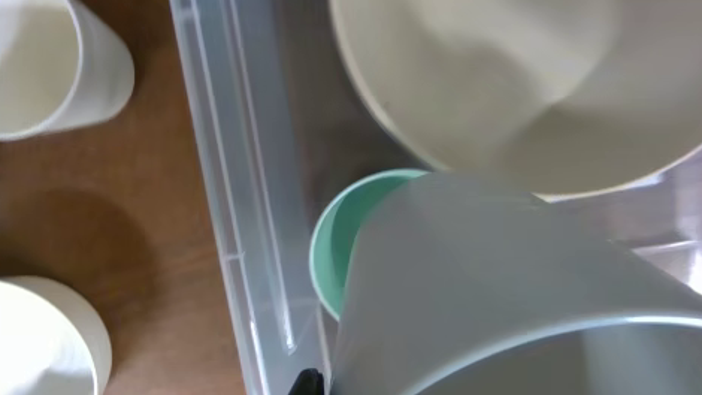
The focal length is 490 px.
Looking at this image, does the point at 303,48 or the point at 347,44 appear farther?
the point at 303,48

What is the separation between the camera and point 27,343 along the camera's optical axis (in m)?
0.305

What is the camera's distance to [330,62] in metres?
0.291

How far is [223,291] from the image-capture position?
307 mm

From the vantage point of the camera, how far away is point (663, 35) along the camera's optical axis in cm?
25.7

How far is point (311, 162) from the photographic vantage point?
0.298 metres

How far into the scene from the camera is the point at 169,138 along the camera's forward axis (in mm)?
295

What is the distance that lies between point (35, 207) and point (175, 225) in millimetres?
89

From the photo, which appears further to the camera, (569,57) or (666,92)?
(569,57)

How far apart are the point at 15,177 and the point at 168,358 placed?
14.9cm

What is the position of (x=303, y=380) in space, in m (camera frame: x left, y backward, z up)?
(0.008, -0.084, -0.032)

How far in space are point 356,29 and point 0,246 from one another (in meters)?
0.262

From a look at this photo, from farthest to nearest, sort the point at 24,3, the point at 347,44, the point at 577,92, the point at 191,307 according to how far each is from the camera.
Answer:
the point at 191,307 → the point at 577,92 → the point at 24,3 → the point at 347,44

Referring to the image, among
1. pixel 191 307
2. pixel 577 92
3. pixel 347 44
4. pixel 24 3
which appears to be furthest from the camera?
pixel 191 307

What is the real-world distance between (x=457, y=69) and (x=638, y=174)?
108mm

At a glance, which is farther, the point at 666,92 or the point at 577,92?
the point at 577,92

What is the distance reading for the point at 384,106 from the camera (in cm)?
23.2

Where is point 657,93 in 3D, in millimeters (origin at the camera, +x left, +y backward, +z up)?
(-156, -252, 53)

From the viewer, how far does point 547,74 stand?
0.286 meters

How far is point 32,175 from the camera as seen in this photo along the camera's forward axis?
0.971 feet

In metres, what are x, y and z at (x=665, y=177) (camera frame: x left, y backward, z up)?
(-0.194, -0.303, 0.012)

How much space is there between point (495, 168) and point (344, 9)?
112 mm

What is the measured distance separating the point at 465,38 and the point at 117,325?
278 mm
